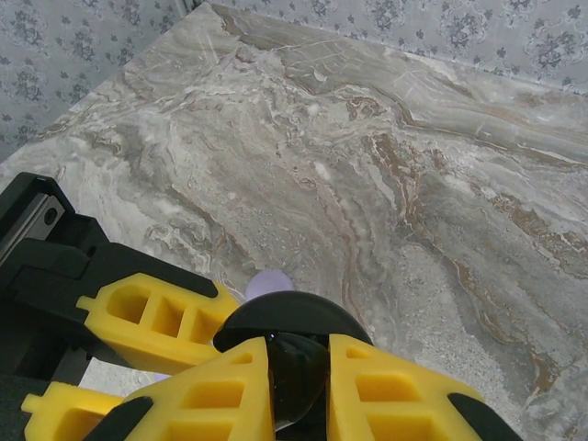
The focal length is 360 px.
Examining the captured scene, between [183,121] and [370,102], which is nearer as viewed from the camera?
[370,102]

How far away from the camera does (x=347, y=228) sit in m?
0.393

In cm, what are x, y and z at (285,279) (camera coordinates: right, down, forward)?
(-1.0, 5.8, 35.5)

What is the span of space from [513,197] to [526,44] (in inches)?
8.84

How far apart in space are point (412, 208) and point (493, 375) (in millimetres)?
177

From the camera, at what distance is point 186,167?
47.5 centimetres

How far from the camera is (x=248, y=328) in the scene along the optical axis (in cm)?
9.8

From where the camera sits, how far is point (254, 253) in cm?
39.3

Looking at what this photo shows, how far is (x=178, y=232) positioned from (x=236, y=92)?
0.247 meters

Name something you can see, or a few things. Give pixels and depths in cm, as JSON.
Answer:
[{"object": "lilac disc", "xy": [268, 282], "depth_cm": 35.1}]

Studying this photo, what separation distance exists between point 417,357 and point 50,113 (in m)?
0.695

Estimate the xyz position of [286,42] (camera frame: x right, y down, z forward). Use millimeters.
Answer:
(-15, -296, 594)

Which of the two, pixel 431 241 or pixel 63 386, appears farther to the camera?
pixel 431 241

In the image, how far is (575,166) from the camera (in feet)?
1.290

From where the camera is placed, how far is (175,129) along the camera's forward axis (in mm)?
519

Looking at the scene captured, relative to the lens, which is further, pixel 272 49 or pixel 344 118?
pixel 272 49

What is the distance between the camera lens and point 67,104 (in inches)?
25.27

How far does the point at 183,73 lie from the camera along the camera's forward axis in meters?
0.588
